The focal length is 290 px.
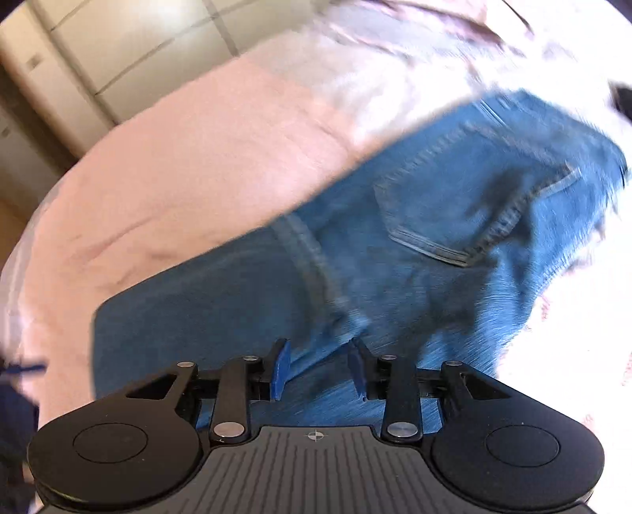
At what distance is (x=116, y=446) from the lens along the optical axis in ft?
0.142

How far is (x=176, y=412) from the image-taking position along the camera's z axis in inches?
2.49

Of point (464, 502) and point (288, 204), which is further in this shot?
point (288, 204)

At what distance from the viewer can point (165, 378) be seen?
0.271ft

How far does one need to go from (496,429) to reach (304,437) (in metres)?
0.043

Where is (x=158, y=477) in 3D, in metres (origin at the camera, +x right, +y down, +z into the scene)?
(-0.028, 0.037, 0.038)

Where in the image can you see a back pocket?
(466,213)

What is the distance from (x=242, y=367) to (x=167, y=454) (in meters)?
0.048

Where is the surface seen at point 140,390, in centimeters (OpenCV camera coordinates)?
(-5.1, 3.6, 7.2)

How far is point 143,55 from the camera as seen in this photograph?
1.180m

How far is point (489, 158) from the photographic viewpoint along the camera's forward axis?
0.883 feet

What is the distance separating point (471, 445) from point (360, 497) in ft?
0.087

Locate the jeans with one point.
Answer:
(395, 285)

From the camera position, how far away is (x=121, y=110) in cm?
137.3

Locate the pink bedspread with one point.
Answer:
(189, 166)

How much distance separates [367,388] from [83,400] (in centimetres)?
34.6

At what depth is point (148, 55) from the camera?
1191 millimetres

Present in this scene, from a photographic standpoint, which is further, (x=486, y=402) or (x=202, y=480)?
(x=486, y=402)

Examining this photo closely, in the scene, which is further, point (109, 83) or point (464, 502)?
point (109, 83)

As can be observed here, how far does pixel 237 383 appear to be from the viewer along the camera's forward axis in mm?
82
